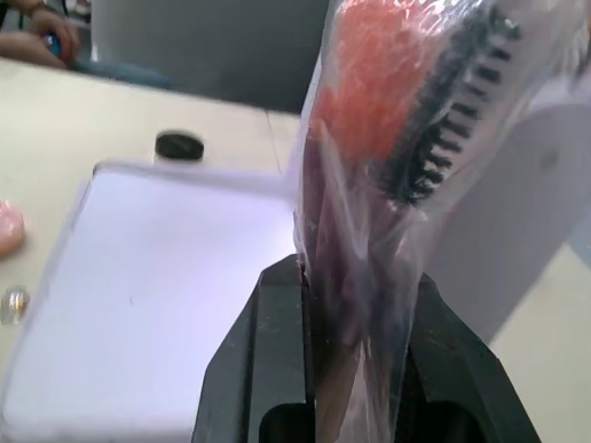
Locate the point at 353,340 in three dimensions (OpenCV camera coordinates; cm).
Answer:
(0.9, 1.8, 6.9)

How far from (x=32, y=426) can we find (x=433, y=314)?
0.425 ft

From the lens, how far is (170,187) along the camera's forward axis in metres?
0.257

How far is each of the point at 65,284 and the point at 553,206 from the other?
176 mm

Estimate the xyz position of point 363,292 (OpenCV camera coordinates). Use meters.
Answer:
(0.010, 0.010, 0.066)

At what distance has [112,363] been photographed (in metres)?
0.158

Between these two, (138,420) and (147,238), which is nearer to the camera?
(138,420)

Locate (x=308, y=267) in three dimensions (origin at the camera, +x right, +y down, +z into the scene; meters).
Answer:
(0.002, 0.008, 0.077)

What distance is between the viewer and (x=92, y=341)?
0.539ft

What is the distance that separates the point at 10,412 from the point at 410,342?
0.442 feet

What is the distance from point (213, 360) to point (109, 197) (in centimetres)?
19.4

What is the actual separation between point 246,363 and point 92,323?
0.130 metres

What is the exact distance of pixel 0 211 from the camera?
36.4cm

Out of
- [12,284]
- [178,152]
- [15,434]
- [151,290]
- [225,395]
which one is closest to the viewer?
[225,395]

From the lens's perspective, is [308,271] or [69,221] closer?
[308,271]

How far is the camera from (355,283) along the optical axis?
0.067 m

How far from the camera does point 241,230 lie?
24.1 cm

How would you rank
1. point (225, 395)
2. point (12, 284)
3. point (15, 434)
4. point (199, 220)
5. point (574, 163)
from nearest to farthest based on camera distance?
point (225, 395)
point (574, 163)
point (15, 434)
point (199, 220)
point (12, 284)

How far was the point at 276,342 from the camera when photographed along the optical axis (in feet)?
0.207

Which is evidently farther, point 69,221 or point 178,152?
point 178,152

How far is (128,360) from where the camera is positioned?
161 millimetres

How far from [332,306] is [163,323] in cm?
12.5

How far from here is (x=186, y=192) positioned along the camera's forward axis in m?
0.257
